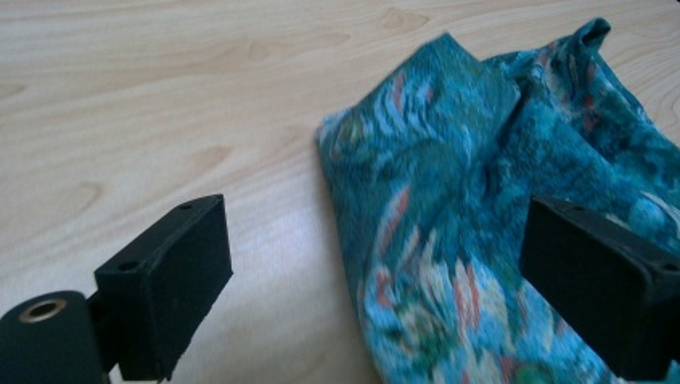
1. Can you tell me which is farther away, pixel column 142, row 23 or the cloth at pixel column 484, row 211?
I'd go with pixel column 142, row 23.
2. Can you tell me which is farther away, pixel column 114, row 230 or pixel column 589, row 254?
I'd go with pixel column 114, row 230.
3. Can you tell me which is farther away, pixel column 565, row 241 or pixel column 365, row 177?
I'd go with pixel column 365, row 177.
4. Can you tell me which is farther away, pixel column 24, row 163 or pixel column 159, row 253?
I'd go with pixel column 24, row 163.
